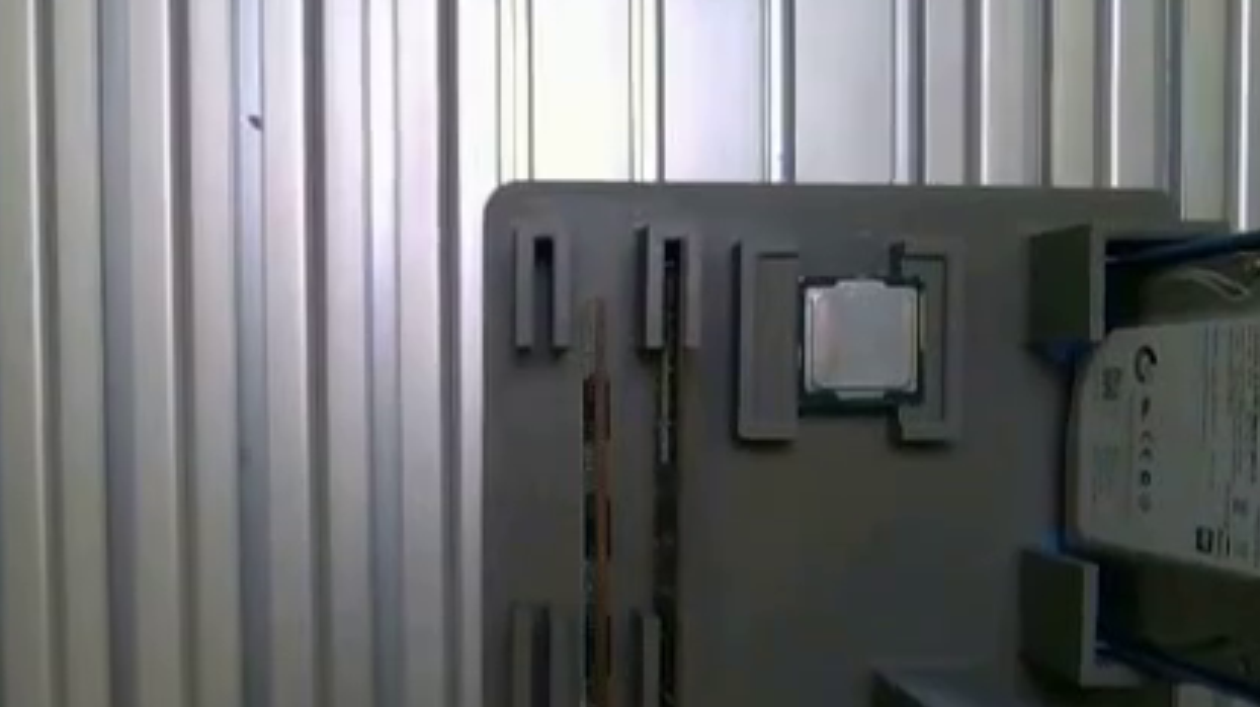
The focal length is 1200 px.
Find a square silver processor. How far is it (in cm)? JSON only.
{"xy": [860, 323], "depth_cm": 33.6}
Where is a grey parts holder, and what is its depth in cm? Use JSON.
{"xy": [854, 541], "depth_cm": 34.9}
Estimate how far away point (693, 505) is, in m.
0.347
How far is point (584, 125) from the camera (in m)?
0.351
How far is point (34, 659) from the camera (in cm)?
35.5
